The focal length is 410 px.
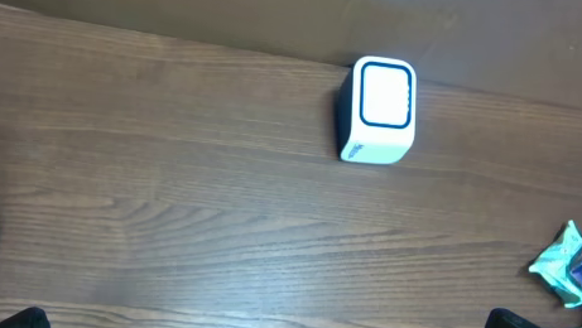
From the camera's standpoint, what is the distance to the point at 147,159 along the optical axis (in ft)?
1.648

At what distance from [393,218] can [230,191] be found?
22.3 cm

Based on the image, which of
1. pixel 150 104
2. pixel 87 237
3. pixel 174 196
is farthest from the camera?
pixel 150 104

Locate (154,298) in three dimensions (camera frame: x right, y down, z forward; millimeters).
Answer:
(-152, 149, 437)

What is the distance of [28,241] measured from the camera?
0.425 m

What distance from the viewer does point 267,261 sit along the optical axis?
490mm

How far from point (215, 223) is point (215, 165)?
78 mm

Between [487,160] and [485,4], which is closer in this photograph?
[485,4]

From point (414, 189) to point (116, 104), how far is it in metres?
0.423

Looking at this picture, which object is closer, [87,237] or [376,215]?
[87,237]

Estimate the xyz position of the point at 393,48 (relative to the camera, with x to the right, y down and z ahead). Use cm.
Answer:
(14.9, -16.9, 62.6)

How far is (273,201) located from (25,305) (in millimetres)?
301

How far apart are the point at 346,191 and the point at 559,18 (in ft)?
1.183

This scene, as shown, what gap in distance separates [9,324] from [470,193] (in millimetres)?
627

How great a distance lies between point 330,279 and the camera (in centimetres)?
50.2

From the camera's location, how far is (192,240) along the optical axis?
476 mm

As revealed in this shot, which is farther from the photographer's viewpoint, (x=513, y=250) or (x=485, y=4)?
(x=513, y=250)

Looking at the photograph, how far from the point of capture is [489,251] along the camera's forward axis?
0.583 meters

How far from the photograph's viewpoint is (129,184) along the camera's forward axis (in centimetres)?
48.3

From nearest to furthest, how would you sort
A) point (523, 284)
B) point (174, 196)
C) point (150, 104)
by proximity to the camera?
point (174, 196)
point (150, 104)
point (523, 284)

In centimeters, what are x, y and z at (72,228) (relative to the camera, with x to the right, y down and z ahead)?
(-24.8, 7.4, 44.3)

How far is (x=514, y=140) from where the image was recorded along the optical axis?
684mm

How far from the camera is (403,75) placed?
1.823 feet
